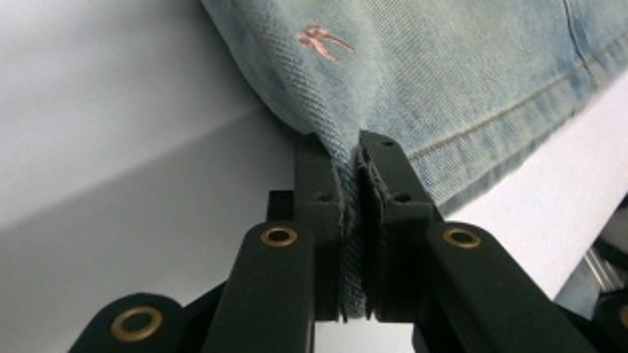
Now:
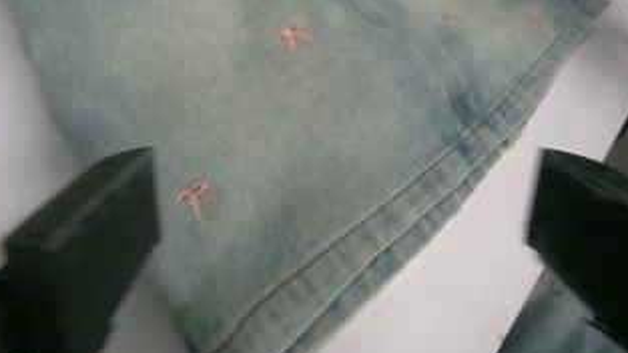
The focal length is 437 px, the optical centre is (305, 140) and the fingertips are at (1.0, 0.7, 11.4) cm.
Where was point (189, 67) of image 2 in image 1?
out of view
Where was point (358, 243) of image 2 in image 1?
[478, 145]
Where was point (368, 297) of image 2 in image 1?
[471, 205]
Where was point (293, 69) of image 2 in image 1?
out of view
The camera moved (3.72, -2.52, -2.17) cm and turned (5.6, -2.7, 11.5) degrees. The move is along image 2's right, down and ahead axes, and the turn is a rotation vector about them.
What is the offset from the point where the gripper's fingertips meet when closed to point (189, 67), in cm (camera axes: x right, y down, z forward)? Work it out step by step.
Match in image 1: out of view, so can't triangulate
Depth by eye ≈ 20.3 cm
Right of the camera = (x − centre x) × depth ÷ focal length = (189 − 305) × 20.3 ÷ 437 = -5.4 cm
Down from the camera = (y − centre y) × depth ÷ focal length = (67 − 140) × 20.3 ÷ 437 = -3.4 cm
Offset = (right, down, depth) − fingertips = (-5.4, -3.4, 20.3) − (1.0, 0.7, 11.4) = (-6.4, -4.1, 8.9) cm
Between the fingers? no
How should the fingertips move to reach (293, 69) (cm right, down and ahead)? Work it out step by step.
Match in image 1: out of view, so can't triangulate
Depth by eye ≈ 22.3 cm
Right of the camera = (x − centre x) × depth ÷ focal length = (293 − 305) × 22.3 ÷ 437 = -0.6 cm
Down from the camera = (y − centre y) × depth ÷ focal length = (69 − 140) × 22.3 ÷ 437 = -3.6 cm
Offset = (right, down, depth) − fingertips = (-0.6, -3.6, 22.3) − (1.0, 0.7, 11.4) = (-1.6, -4.3, 10.9) cm
Between the fingers? no
